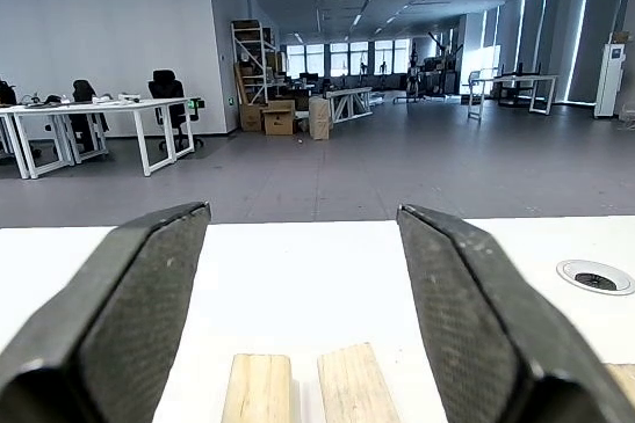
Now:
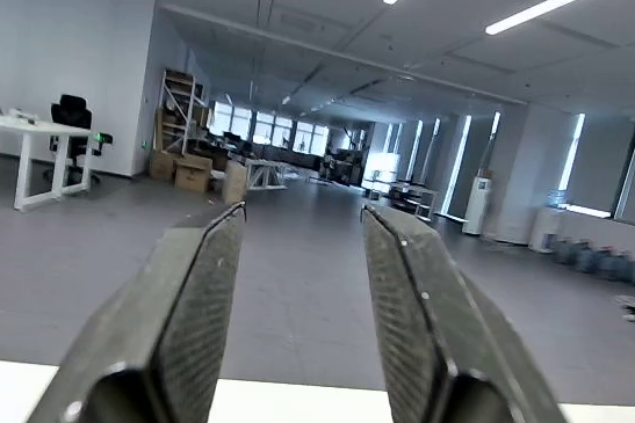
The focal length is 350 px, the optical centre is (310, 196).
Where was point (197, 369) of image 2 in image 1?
on the gripper
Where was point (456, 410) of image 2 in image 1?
on the gripper
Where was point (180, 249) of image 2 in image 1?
on the gripper
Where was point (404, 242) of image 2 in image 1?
on the gripper
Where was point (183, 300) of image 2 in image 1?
on the gripper
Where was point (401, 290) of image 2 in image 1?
on the gripper
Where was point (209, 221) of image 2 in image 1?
on the gripper
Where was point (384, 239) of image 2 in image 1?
on the gripper
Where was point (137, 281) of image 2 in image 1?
on the gripper
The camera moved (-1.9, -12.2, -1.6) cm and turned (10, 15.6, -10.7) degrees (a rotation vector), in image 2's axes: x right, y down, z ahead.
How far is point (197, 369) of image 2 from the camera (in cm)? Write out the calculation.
In image 1: it moves with the camera, so can't triangulate
Depth ≈ 6.6 cm
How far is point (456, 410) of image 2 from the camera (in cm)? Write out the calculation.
In image 1: it moves with the camera, so can't triangulate
Depth ≈ 5.3 cm
